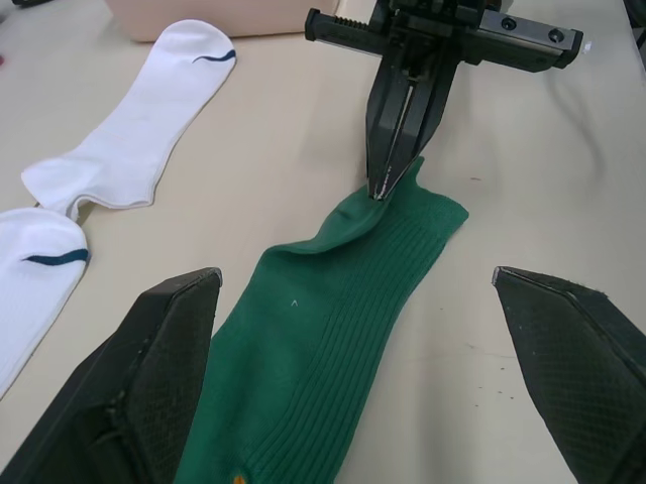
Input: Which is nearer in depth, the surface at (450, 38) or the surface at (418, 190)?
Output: Pretty sure it's the surface at (450, 38).
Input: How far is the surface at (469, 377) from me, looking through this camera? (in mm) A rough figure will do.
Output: It's roughly 168 millimetres from the lens.
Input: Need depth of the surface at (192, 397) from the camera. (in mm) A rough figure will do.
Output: Roughly 81 millimetres from the viewpoint.
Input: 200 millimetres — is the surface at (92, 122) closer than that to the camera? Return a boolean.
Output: false
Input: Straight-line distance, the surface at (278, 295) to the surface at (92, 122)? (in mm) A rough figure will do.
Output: Looks like 273 millimetres.
